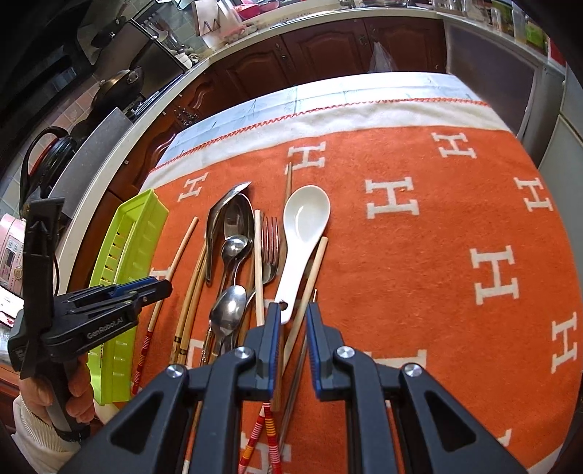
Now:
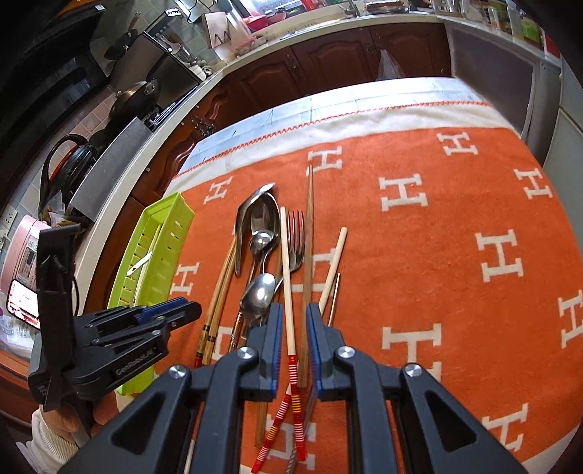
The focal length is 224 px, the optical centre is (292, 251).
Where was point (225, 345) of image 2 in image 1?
[197, 359]
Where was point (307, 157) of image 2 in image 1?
[287, 153]
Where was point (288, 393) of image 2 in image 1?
[261, 415]
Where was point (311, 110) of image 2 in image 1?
[295, 101]
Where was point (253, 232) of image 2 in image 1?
[226, 237]
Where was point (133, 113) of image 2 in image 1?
[115, 102]
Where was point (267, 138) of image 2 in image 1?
[247, 130]
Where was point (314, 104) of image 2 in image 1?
[299, 95]
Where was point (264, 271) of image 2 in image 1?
[236, 282]
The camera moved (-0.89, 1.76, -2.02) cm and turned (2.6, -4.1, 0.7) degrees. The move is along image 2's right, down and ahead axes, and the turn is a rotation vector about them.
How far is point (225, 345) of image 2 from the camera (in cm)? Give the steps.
Same point in image 1: (197, 359)
Lens distortion: too large to triangulate
Depth ≈ 19.7 cm
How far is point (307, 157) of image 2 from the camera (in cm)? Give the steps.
Same point in image 1: (287, 153)
Lens distortion: too large to triangulate
Depth ≈ 27.7 cm
